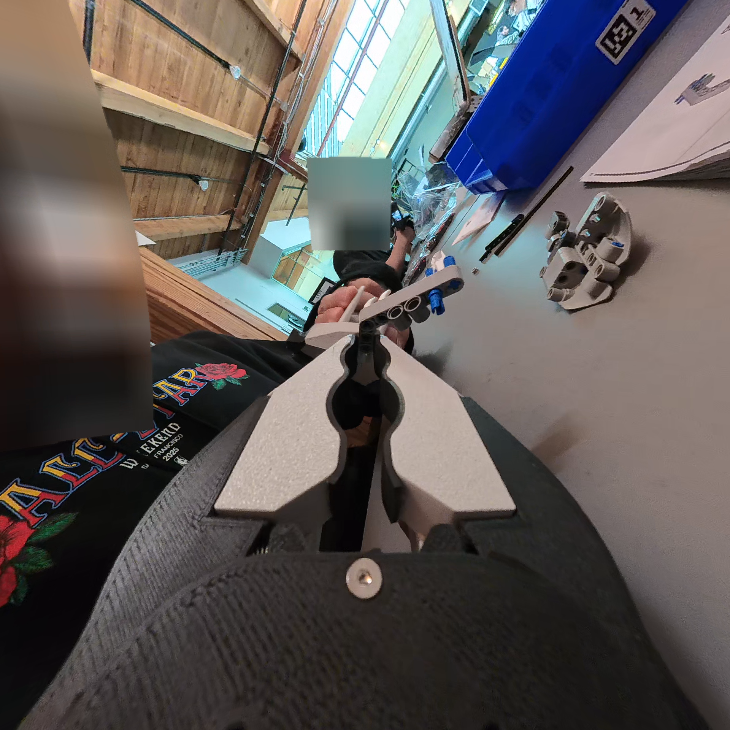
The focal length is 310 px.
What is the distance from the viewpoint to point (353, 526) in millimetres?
257

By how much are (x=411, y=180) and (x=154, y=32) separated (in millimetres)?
3342

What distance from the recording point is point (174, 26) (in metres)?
2.683

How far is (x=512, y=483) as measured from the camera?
6.9 centimetres

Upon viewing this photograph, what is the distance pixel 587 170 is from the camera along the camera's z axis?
0.241 meters

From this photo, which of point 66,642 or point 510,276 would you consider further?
point 510,276

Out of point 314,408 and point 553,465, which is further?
point 553,465

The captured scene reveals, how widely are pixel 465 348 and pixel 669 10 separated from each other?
13.84 inches

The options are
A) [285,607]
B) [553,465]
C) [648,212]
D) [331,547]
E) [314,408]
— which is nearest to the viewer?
[285,607]

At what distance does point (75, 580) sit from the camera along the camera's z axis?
0.646 feet

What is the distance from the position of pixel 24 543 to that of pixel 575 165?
524mm

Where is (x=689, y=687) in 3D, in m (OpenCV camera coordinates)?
(0.071, 0.070, 0.067)

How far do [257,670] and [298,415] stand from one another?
5.4cm

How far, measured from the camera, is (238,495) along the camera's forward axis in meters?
0.066

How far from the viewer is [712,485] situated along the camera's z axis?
82 mm

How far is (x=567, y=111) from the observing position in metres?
0.310

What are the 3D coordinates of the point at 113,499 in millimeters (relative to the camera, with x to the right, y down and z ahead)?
(-192, 103, 235)

